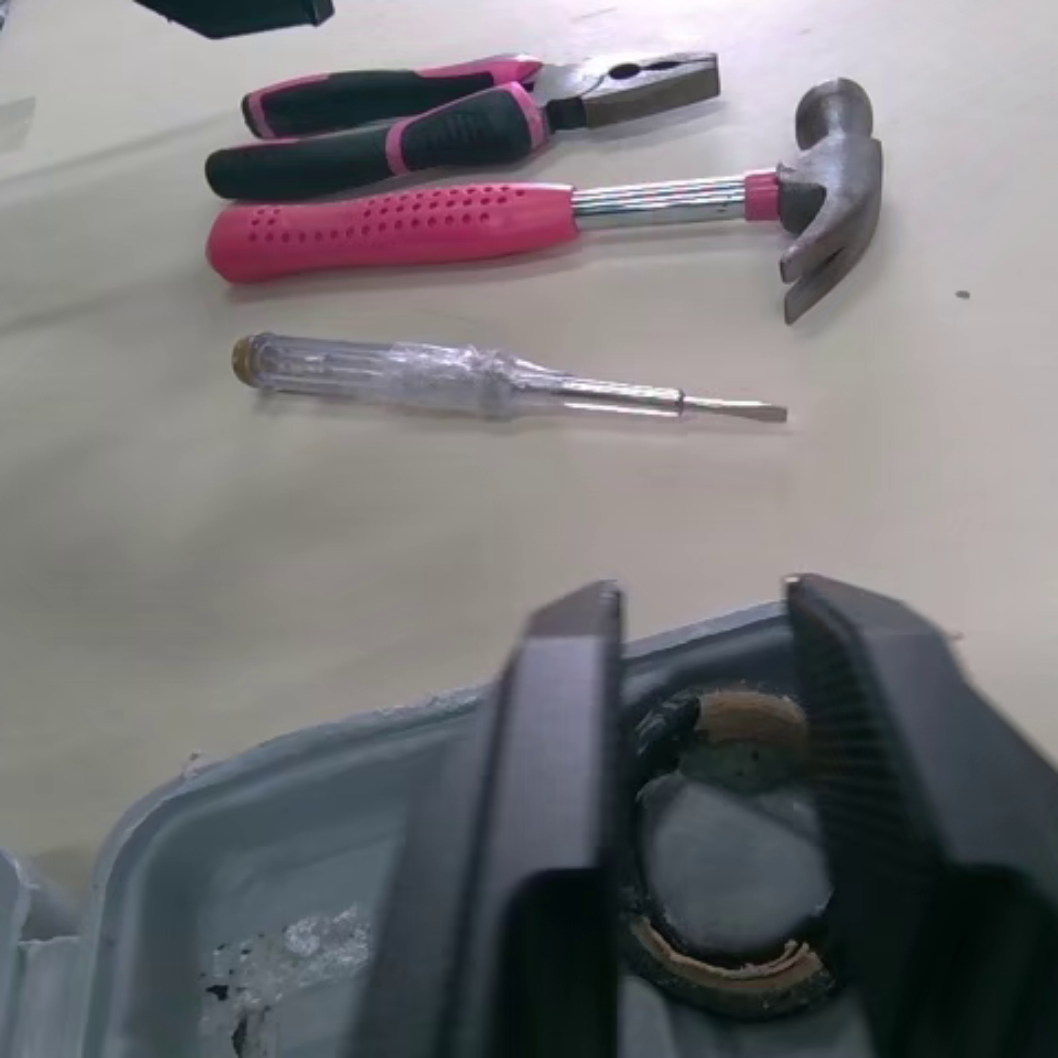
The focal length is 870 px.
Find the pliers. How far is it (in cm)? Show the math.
Position in the image: (488, 111)
Edge pixels: (211, 153), (718, 69)
Size in the image = √((718 - 211)² + (153 - 69)²) = 514 px
Real size ≈ 15.8 cm
Distance from the camera = focal length · real size / size in the image = 870 · 15.8 / 514 = 26.7 cm
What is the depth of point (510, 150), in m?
0.258
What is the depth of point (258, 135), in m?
0.286
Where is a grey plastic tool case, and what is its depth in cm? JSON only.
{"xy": [223, 946], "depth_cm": 13.5}
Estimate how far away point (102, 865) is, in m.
0.125
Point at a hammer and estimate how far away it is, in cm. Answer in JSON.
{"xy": [825, 197], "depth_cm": 20.9}
